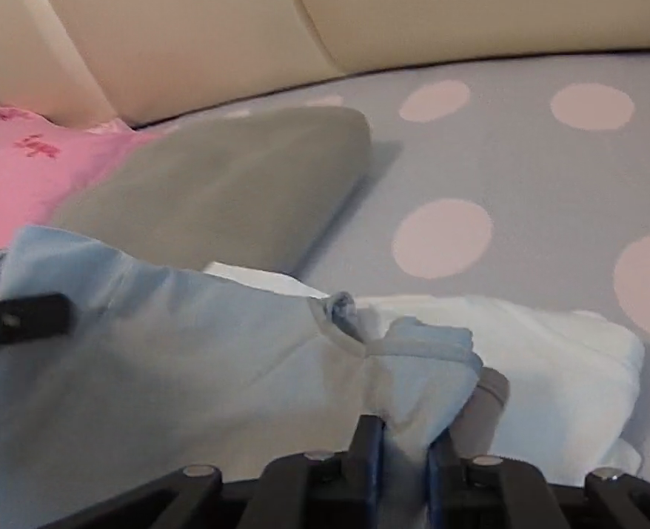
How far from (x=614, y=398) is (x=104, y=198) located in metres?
0.440

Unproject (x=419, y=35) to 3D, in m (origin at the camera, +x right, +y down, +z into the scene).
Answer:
(0.089, -0.233, 0.526)

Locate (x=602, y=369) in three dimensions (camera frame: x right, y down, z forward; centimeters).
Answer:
(11.3, 4.2, 20.5)

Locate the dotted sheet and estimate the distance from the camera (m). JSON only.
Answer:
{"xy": [528, 187], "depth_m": 0.354}

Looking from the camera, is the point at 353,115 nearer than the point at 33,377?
No

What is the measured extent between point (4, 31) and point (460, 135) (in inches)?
35.55

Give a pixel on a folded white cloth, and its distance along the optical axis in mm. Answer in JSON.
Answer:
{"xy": [565, 365], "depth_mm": 213}

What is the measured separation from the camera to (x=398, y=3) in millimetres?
508

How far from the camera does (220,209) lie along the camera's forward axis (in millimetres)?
398

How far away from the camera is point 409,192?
0.404m

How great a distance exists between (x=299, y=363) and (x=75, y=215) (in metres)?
0.382

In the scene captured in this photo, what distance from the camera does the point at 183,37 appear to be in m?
0.675

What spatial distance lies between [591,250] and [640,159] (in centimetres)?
9.5

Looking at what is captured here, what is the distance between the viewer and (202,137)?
0.482 metres

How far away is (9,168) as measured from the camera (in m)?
0.683

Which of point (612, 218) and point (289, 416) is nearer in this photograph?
point (289, 416)

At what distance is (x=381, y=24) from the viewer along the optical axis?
53.6 centimetres

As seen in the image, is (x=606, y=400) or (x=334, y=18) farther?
(x=334, y=18)

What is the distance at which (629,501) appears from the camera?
0.069m
